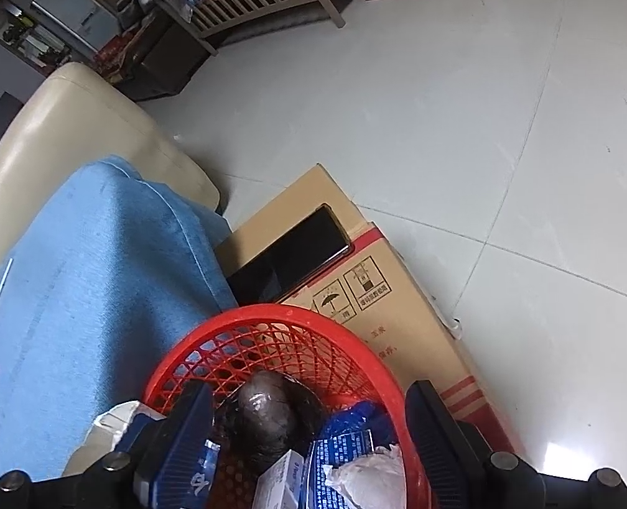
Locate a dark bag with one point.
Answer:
(265, 423)

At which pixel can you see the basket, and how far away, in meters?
[188,367], 0.283 meters

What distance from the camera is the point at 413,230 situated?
2.921ft

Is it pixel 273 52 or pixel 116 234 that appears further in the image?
pixel 273 52

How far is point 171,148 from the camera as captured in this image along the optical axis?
3.548ft

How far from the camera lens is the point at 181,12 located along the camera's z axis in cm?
203.0

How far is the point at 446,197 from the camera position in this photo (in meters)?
0.882

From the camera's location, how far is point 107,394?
0.240 meters

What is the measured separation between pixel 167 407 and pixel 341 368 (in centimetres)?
14.9

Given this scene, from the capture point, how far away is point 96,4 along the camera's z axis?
318.8 centimetres

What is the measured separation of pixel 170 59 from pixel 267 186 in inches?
67.77

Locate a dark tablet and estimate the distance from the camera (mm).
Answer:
(292,250), 438 mm

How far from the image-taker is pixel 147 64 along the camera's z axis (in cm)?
218.4

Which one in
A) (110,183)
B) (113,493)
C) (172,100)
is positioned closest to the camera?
(113,493)

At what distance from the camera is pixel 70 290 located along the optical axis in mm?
347

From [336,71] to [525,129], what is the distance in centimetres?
83.8

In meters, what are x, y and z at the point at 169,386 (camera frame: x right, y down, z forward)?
(-0.117, 0.105, 0.281)

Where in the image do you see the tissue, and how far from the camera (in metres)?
[374,485], 0.194 metres

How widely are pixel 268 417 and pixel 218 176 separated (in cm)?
136.6

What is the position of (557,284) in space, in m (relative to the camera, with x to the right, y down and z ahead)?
(0.482, 0.050, 0.643)

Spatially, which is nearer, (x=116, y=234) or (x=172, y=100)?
(x=116, y=234)

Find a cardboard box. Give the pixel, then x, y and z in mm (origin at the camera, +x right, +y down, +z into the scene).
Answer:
(361, 293), at (48, 38, 374)
